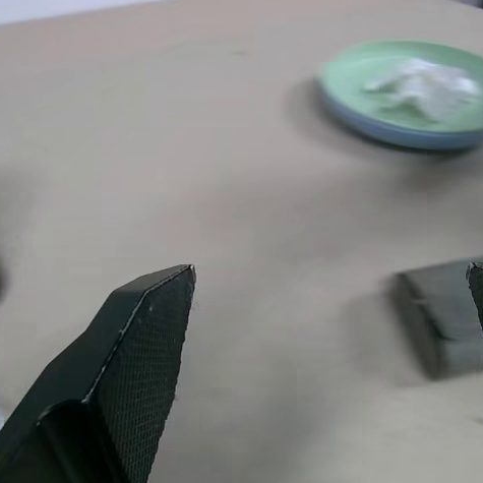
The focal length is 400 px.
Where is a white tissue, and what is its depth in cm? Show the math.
Location: (437, 88)
Endpoints: (382, 74), (468, 101)
Size in pixels = sqrt((468 - 382)^2 + (101 - 74)^2) = 90 px
Actual size: about 8.7 cm
Depth = focal length * actual size / size in pixels = 400 * 8.7 / 90 = 38.7 cm
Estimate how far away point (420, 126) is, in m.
0.344
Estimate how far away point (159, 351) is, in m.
0.077
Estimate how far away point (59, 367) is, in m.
0.061
